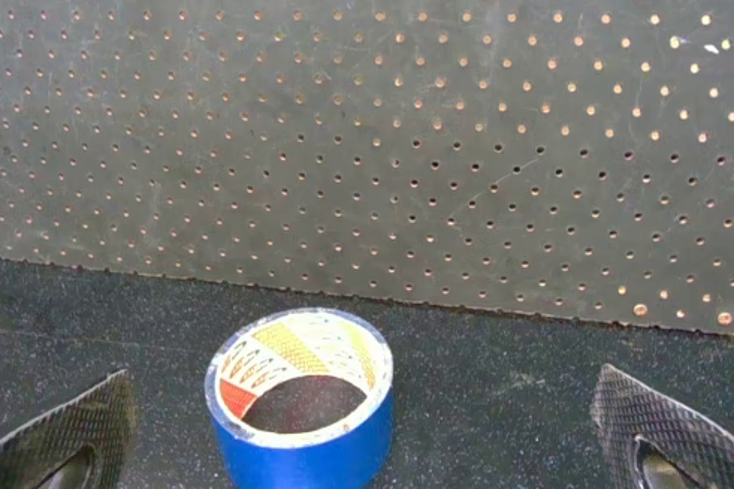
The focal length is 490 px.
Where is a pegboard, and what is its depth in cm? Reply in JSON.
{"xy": [528, 135], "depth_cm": 29.6}
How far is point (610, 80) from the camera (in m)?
0.28
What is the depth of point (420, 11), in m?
0.28
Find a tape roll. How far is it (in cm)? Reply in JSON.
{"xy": [310, 341], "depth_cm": 28.2}
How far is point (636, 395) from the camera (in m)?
0.09
